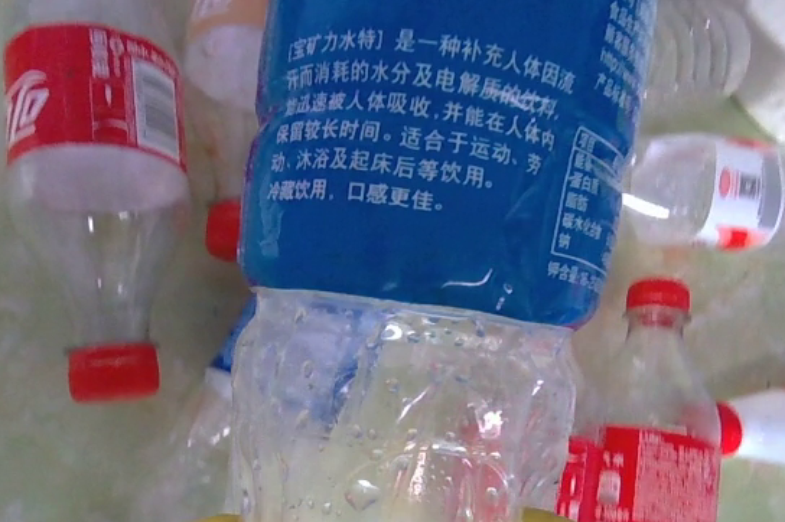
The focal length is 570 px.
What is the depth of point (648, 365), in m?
0.277
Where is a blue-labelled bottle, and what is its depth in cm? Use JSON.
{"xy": [442, 150], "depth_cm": 6.6}
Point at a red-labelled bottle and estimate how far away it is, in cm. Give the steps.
Location: (660, 439)
Edge pixels: (604, 416), (718, 424)
Span in the image = sqrt((718 - 604)**2 + (424 - 416)**2) = 114 px
Actual span ~ 5.1 cm
Distance = focal length * actual span / span in the image = 570 * 5.1 / 114 = 25.5 cm
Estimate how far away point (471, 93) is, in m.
0.066
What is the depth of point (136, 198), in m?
0.198
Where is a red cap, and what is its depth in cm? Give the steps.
Location: (117, 371)
Edge pixels: (111, 345), (115, 399)
Span in the image = sqrt((115 - 111)**2 + (399 - 345)**2) = 54 px
Actual span ~ 1.9 cm
Distance = focal length * actual span / span in the image = 570 * 1.9 / 54 = 20.1 cm
